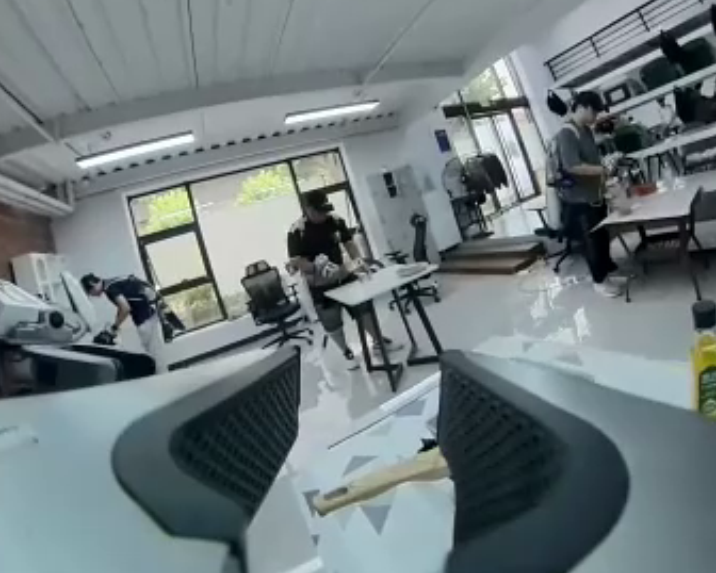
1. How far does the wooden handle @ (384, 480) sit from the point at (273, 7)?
2.64m or so.
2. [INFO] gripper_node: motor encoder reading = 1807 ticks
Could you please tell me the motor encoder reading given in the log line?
The motor encoder reading is 1807 ticks.
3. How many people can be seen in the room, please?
Three people
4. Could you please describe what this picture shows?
A gripper's two dark, textured fingers are in the foreground near a light wooden handle, with people working at tables in a bright, white-walled room with large windows behind.
